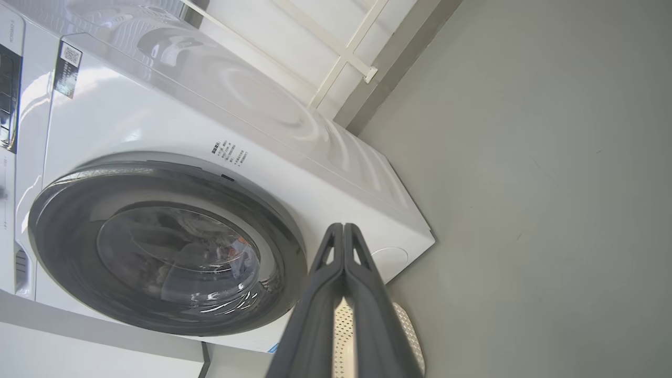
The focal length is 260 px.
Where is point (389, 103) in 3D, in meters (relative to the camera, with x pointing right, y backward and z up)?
(0.212, -1.013, 0.337)

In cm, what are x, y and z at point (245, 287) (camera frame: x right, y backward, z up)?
(-19.7, -55.5, -22.0)

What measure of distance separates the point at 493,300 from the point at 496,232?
0.378ft

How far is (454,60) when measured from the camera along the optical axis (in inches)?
30.55

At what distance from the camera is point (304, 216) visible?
447mm

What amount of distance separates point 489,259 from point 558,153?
0.695ft

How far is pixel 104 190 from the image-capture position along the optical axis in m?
0.338

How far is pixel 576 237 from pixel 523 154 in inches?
7.03

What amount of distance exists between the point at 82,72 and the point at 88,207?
18.6cm

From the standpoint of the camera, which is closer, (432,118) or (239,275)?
(239,275)

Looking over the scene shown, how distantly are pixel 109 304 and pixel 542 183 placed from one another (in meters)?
0.814

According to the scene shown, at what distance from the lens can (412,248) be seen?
0.527 m

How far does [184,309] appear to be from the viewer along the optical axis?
557 millimetres

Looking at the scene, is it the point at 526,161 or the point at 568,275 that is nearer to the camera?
the point at 568,275

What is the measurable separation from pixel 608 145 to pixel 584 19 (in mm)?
297

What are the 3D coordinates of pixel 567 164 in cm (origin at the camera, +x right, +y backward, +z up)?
(37.1, -39.6, 3.7)

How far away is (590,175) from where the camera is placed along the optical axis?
36.3 cm

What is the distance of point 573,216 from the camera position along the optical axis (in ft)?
1.183

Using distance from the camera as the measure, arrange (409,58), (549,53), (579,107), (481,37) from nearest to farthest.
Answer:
(579,107) → (549,53) → (481,37) → (409,58)

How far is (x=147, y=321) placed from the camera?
20.72 inches

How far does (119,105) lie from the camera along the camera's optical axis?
31.6 cm

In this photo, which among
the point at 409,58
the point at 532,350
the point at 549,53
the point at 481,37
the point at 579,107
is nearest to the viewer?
the point at 532,350

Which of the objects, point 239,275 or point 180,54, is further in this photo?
point 239,275
